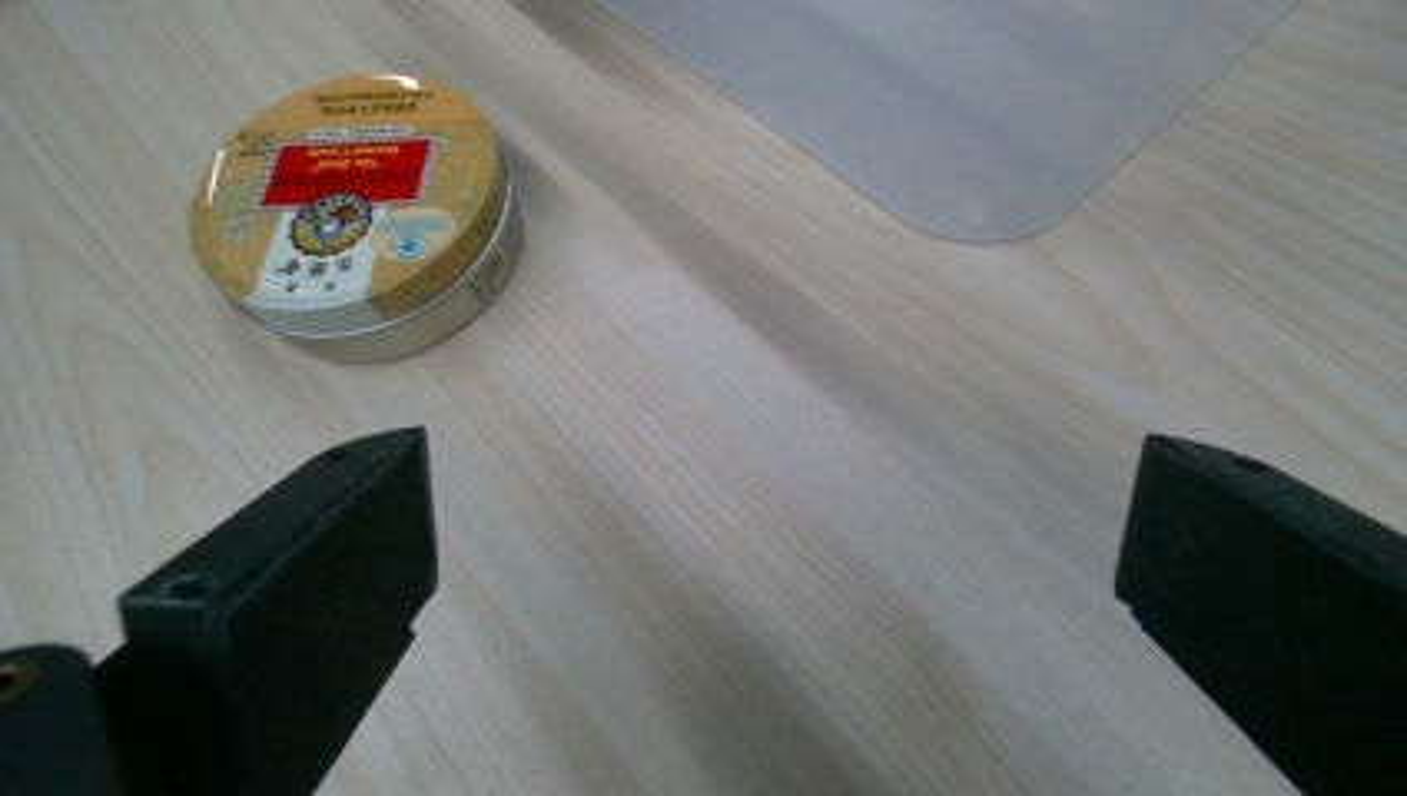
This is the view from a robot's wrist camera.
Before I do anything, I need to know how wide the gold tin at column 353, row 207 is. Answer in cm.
6.5 cm
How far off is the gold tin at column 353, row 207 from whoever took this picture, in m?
0.158 m
